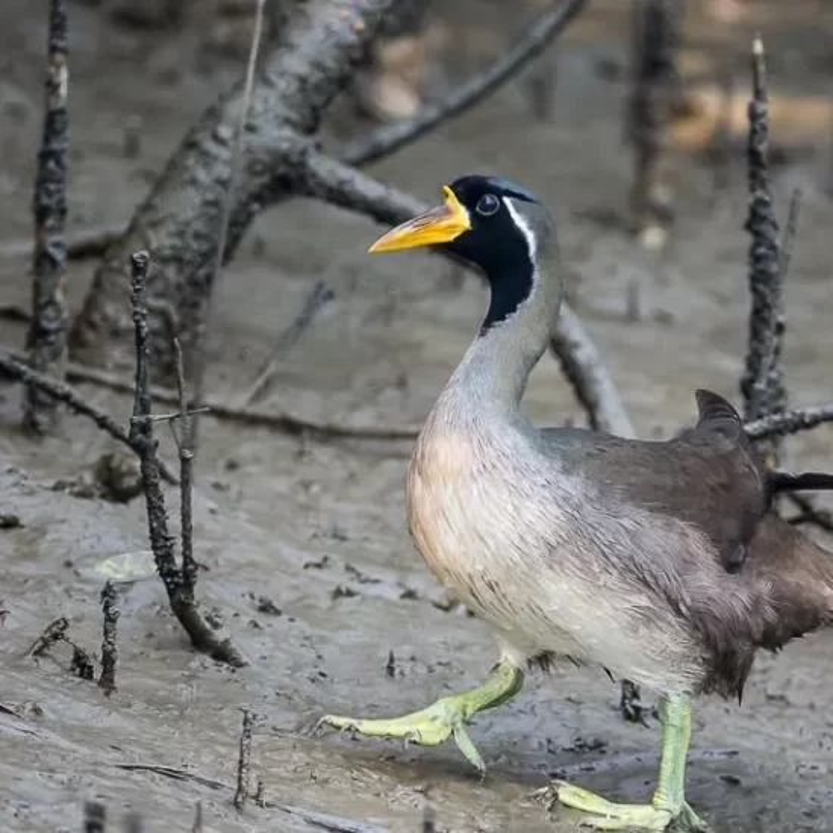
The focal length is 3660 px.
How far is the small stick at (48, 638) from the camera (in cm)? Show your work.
Opposite edges: (27, 655), (67, 619)
Physical size ≈ 13.6 cm
Size in the image = √((67 - 27)² + (655 - 619)²) = 54 px
Depth = focal length · physical size / size in the image = 3660 · 13.6 / 54 = 921.8 cm
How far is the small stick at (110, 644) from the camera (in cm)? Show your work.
Opposite edges: (110, 581), (107, 695)
Physical size ≈ 27.8 cm
Size in the image = √((110 - 107)² + (695 - 581)²) = 114 px
Depth = focal length · physical size / size in the image = 3660 · 27.8 / 114 = 892.5 cm
